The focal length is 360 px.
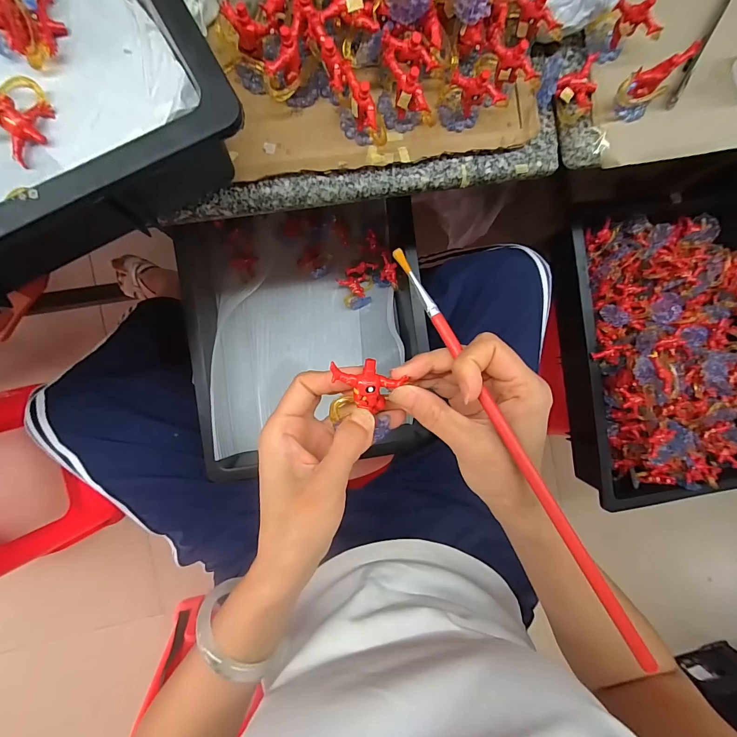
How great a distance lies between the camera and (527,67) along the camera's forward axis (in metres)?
0.287

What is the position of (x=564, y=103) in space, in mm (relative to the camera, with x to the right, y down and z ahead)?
(184, -249, 336)

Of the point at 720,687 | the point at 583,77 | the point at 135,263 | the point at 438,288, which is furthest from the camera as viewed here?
the point at 720,687

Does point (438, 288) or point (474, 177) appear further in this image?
point (438, 288)

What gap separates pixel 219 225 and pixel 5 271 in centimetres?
31.4

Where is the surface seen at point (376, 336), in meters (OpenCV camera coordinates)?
(0.013, -0.049, 0.554)

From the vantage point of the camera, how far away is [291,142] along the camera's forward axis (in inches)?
12.05

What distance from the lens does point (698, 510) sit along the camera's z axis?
1287 millimetres

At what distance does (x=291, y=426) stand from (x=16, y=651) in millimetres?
1810

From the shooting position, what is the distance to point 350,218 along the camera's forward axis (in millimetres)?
556

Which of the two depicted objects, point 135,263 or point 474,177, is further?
point 135,263

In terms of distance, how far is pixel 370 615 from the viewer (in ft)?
0.944

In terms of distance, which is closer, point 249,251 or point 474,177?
point 474,177

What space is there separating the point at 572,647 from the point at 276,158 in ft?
1.561

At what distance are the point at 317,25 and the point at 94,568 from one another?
6.322 ft

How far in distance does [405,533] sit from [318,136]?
41.2 centimetres

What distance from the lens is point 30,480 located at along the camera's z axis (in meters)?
1.132

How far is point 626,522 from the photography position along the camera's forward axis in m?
1.270

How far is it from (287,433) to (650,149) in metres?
0.434

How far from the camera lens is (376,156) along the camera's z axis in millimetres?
313

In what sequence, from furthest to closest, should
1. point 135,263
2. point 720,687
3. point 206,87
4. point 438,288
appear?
1. point 720,687
2. point 135,263
3. point 438,288
4. point 206,87

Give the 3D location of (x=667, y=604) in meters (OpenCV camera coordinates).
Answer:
(1.052, 0.829, 1.259)

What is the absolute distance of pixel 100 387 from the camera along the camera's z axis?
19.22 inches
